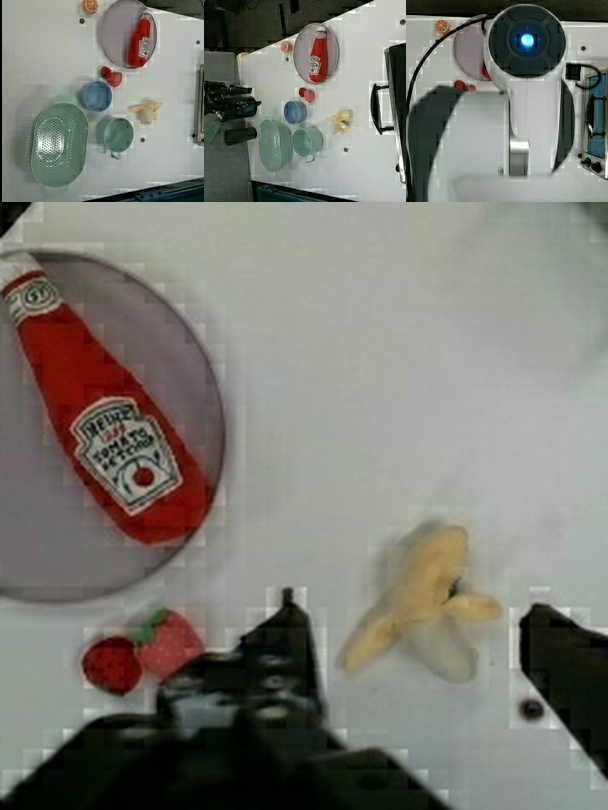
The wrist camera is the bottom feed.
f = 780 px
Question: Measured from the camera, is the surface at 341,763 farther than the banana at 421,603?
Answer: no

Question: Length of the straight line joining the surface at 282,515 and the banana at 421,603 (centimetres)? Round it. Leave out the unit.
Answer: 12

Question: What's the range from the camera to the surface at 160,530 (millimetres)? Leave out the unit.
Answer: 522

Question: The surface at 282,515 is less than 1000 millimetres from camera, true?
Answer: yes

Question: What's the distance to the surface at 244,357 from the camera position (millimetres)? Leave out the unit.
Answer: 574

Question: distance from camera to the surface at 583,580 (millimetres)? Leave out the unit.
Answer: 583

